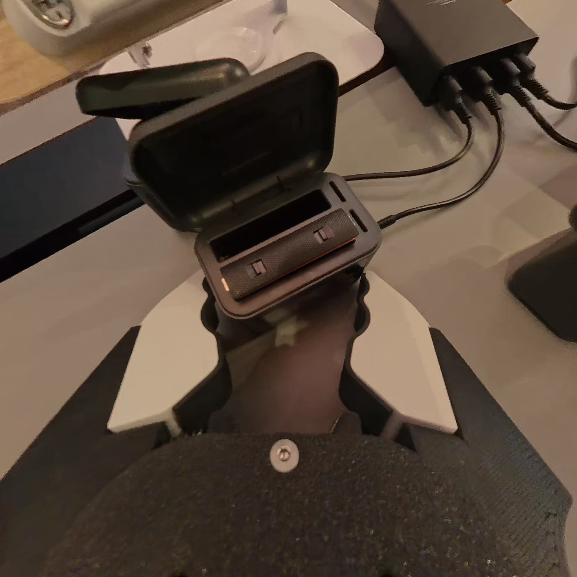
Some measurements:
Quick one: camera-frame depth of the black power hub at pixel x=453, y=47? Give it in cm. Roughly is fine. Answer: 16 cm or so.
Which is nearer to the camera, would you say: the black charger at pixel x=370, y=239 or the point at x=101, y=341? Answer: The black charger at pixel x=370, y=239 is closer.
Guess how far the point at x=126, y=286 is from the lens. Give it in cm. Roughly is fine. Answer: Its depth is about 16 cm.
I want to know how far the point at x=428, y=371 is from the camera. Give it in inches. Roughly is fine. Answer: About 3 in from the camera.
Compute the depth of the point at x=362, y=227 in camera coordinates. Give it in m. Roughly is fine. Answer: 0.10 m from the camera.
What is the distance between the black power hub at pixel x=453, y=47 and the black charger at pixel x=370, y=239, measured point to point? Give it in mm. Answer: Around 173 mm, point to point.
